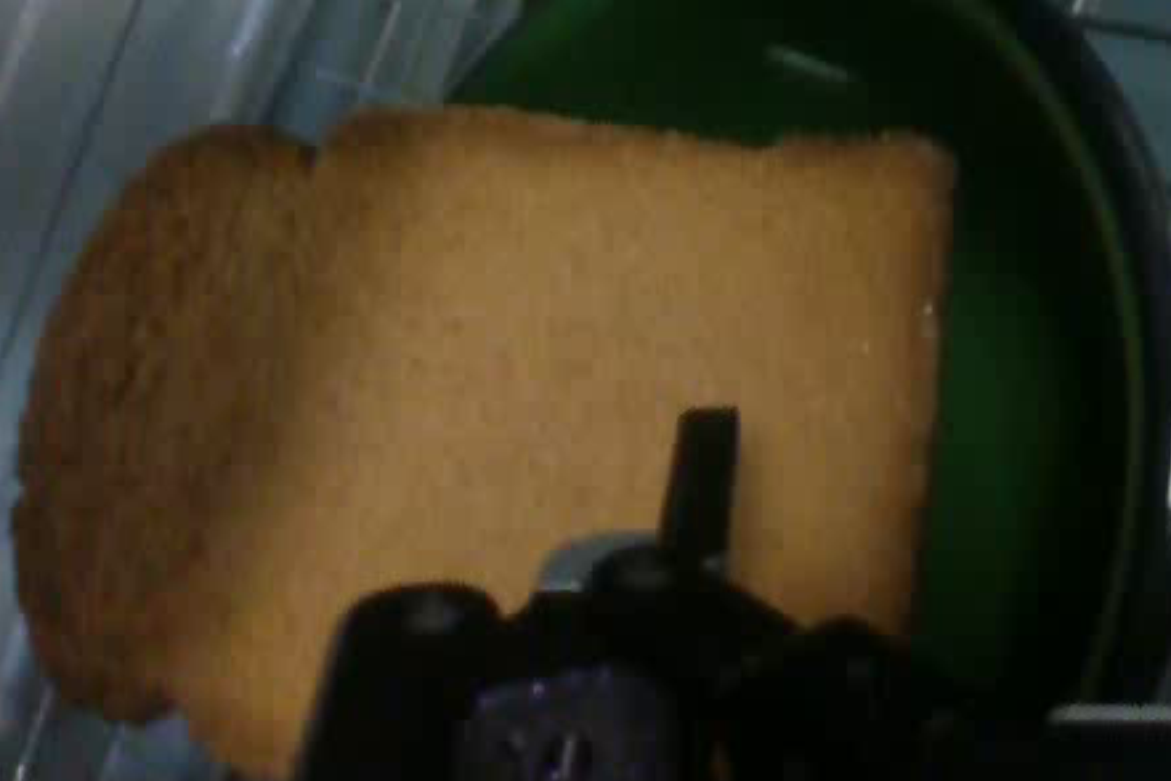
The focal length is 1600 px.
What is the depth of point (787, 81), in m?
0.250
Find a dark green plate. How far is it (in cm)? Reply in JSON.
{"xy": [768, 19], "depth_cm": 24.4}
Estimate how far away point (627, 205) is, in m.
0.248
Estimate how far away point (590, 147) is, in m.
0.251
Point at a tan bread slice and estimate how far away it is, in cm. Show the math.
Location: (404, 354)
Opposite edges: (25, 421), (924, 481)
Size in pixels = sqrt((924 - 25)**2 + (481 - 421)**2) = 901 px
Physical size ~ 13.6 cm
Depth = focal length * physical size / size in pixels = 1600 * 13.6 / 901 = 24.2 cm
